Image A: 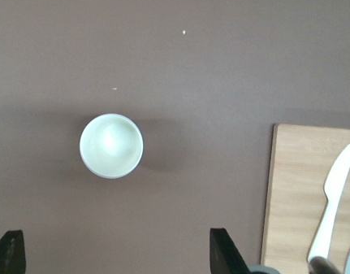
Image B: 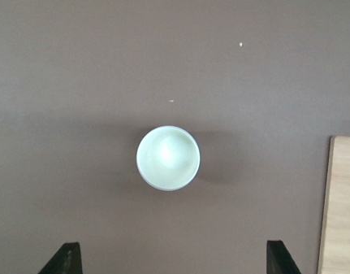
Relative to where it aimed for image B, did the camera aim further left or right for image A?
right
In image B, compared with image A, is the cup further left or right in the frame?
right
